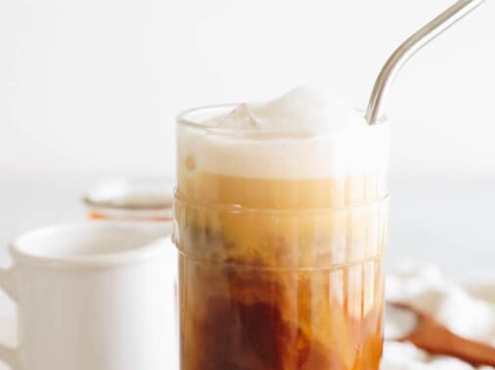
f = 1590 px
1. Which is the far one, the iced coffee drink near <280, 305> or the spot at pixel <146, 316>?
The spot at pixel <146, 316>.
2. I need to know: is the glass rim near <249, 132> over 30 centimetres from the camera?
Yes.
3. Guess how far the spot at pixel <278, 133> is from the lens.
Approximately 52.0 centimetres.
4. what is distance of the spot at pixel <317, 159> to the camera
Approximately 52.3 centimetres.
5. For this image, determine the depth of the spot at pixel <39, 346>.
Approximately 61.3 centimetres.
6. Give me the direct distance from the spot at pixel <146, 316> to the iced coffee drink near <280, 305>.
Approximately 10.0 centimetres.
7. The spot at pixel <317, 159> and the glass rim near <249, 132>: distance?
Approximately 2.4 centimetres.
